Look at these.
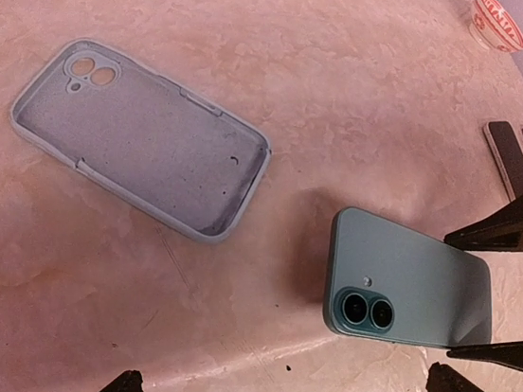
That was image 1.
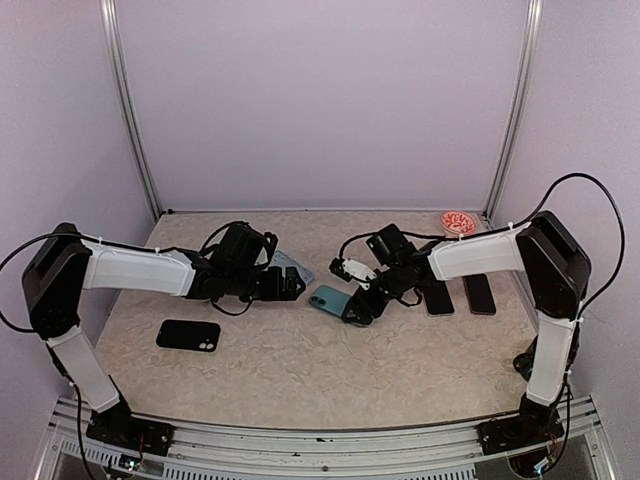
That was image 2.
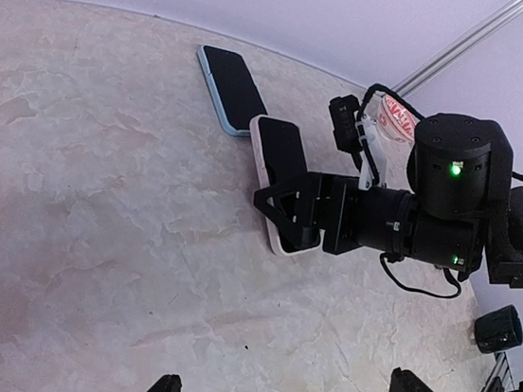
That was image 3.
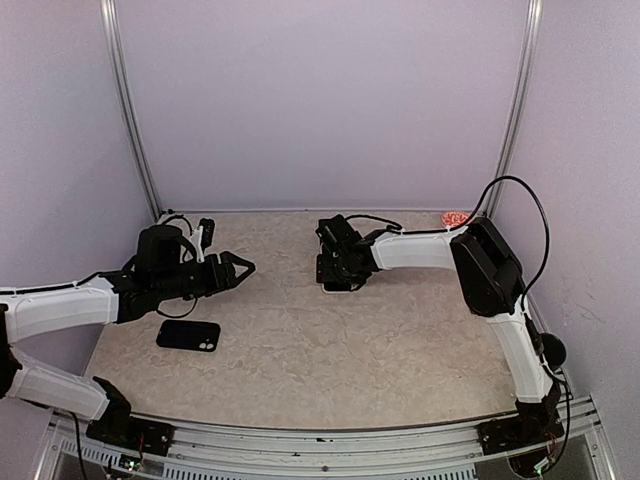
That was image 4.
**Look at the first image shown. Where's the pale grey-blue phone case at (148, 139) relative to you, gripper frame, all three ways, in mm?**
left 77 mm, up 53 mm, forward 118 mm

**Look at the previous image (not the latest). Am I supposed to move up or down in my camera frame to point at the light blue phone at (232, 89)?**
up

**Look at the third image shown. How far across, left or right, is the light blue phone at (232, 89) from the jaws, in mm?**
left 62 mm

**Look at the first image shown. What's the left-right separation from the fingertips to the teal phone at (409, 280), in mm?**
right 73 mm

